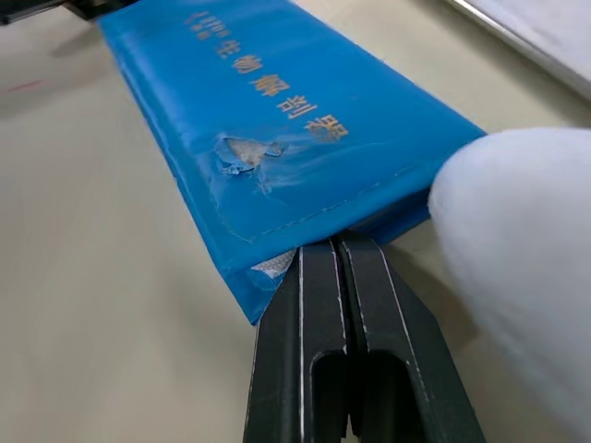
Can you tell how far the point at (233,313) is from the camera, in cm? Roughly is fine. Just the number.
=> 9
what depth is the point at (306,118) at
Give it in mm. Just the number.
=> 113
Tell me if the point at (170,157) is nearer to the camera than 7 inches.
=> yes
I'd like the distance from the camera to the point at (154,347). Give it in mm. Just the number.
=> 95
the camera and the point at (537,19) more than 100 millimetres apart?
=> yes
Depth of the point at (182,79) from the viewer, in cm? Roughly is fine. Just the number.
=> 14
